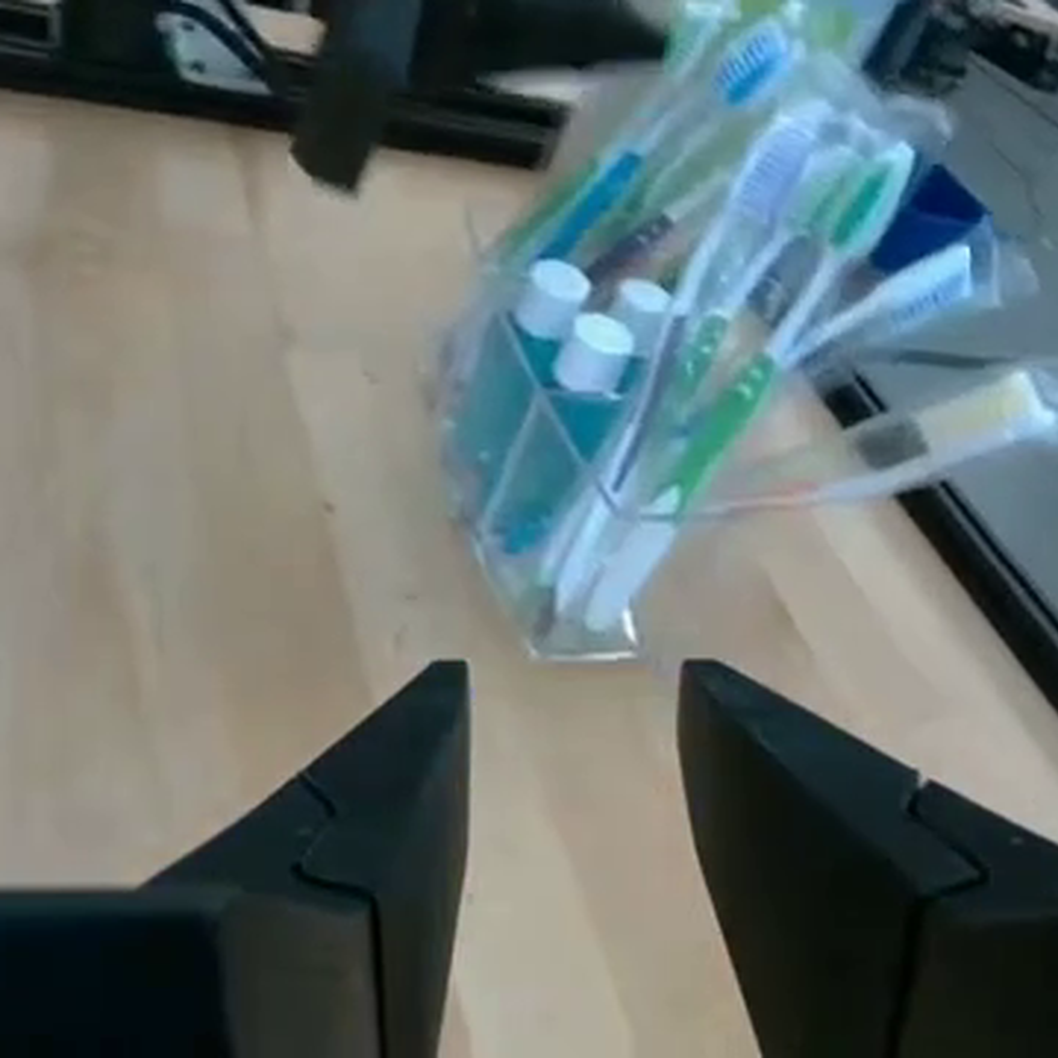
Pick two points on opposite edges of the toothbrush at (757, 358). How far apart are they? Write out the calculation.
True span: about 17.7 cm
Opposite edges: (582, 619), (902, 144)
Span in the image = sqrt((902 - 582)^2 + (619 - 144)^2) = 573 px
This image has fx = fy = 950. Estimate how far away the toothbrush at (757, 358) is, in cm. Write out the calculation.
Distance = focal length * true span / span in the image = 950 * 17.7 / 573 = 29.3 cm
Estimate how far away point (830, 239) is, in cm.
28.4
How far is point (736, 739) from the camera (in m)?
0.086
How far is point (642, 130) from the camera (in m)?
0.348
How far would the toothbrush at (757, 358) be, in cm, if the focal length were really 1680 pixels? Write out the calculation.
Distance = focal length * true span / span in the image = 1680 * 17.7 / 573 = 51.9 cm
